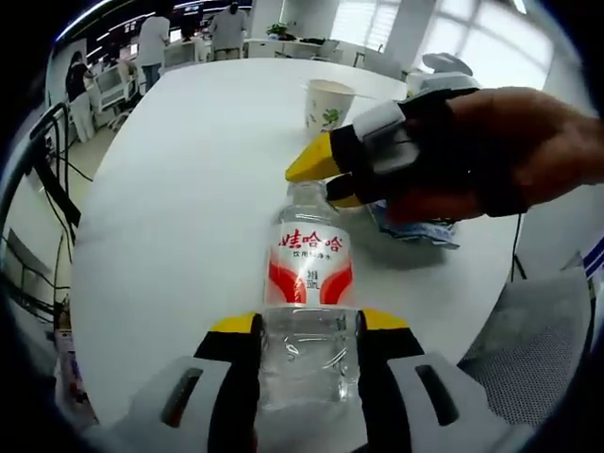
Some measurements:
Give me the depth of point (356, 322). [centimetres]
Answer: 9.0
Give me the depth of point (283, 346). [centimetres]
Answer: 8.1
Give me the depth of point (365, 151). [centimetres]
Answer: 11.4
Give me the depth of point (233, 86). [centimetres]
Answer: 38.8
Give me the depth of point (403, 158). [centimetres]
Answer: 10.5
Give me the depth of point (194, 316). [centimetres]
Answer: 12.2
